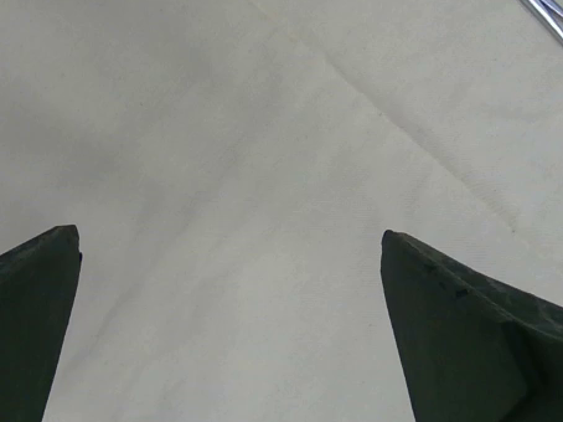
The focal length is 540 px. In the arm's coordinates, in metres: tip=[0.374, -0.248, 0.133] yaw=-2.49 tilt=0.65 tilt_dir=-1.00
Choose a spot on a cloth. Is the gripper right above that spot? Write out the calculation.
Cloth: pixel (221, 66)
Where the gripper would land: (217, 160)
Offset right in the picture ≈ 0.002 m
Offset up in the picture ≈ 0.044 m
Picture right, in the arm's axes = (cos(yaw), sin(yaw)) = (cos(-2.49), sin(-2.49)) = (-0.795, -0.606)
Picture up, in the arm's axes = (-sin(yaw), cos(yaw)) = (0.606, -0.795)
Move = offset right * picture right + offset up * picture up = 0.002 * (-0.795, -0.606) + 0.044 * (0.606, -0.795) = (0.025, -0.036) m
Goal = tip + move = (0.374, -0.248) + (0.025, -0.036) = (0.399, -0.284) m
Length of the move = sqrt(0.025^2 + (-0.036)^2) = 0.044 m
Lined up (within 0.02 m)? 0.044 >= 0.02, so no
